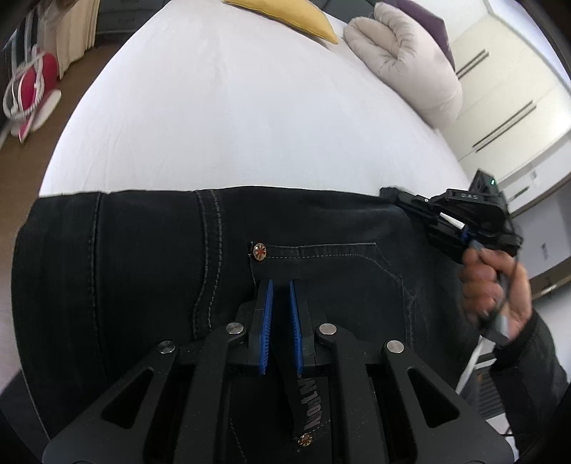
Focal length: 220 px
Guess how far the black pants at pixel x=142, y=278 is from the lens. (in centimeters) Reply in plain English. Relative to the camera, the black pants at pixel x=142, y=278 sits at a depth of 9.3 centimeters.
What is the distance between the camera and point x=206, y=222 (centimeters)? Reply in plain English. Relative to the camera, point x=206, y=222 sits at a depth of 11.7 centimeters.
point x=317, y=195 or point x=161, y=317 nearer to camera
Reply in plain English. The nearer to the camera, of point x=317, y=195 and point x=161, y=317, is point x=161, y=317.
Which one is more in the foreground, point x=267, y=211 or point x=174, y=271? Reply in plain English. Looking at point x=267, y=211 and point x=174, y=271, the camera sits closer to point x=174, y=271.
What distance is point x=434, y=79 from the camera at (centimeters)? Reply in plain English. The z-distance from the camera to point x=434, y=79 is 61.0 centimeters.
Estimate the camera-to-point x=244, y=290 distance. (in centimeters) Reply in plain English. In this image, the depth of point x=244, y=290 is roughly 11.7 centimeters.
